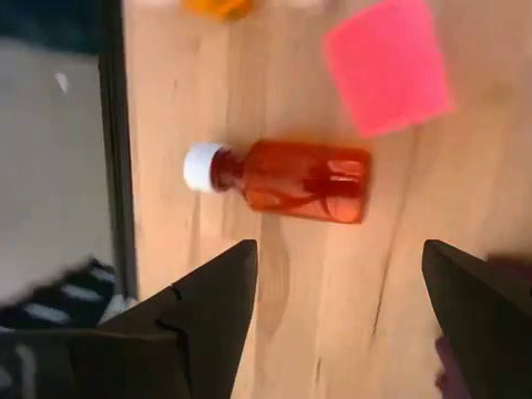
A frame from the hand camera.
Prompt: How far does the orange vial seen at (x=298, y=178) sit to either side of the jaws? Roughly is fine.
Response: 0.02 m left.

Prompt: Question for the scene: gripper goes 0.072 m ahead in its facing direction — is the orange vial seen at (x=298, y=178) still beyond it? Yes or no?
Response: Yes.

